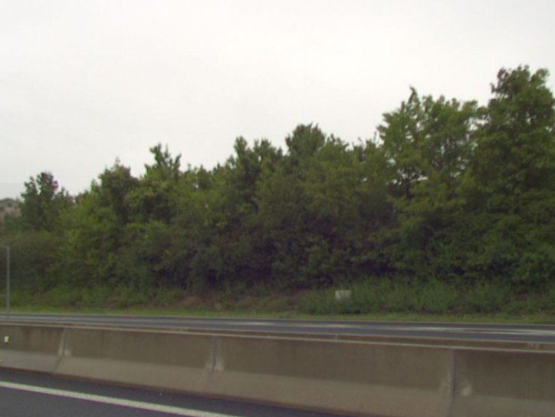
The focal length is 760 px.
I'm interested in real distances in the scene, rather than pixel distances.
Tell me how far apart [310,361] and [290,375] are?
12.4 inches

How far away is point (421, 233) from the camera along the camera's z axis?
130 feet

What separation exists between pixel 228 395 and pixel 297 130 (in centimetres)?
4012

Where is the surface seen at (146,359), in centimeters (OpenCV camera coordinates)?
(-189, 210, 1085)

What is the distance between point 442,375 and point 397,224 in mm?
33316

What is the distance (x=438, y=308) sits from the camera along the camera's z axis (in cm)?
3574

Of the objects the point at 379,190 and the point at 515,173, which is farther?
the point at 379,190

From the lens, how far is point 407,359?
8080mm

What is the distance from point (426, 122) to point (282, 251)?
1038 centimetres

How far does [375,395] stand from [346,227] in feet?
116

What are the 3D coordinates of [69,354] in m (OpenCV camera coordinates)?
(-3.36, 2.28, 12.12)

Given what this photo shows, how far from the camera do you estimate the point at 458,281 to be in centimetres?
3738

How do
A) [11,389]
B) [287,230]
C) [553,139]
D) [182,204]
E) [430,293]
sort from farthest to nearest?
[182,204], [287,230], [553,139], [430,293], [11,389]

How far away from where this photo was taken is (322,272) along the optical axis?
41739mm

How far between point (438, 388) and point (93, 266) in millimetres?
47018

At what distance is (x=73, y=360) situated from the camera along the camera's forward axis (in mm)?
12019

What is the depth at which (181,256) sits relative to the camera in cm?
4590

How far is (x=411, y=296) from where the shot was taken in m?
37.4

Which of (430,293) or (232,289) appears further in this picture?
(232,289)

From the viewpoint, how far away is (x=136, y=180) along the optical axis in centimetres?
5465

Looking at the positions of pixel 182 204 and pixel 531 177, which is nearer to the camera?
pixel 531 177

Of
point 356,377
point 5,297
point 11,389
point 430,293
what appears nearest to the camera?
point 356,377

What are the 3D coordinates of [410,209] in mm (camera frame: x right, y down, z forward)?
(6476, 54, 37574)
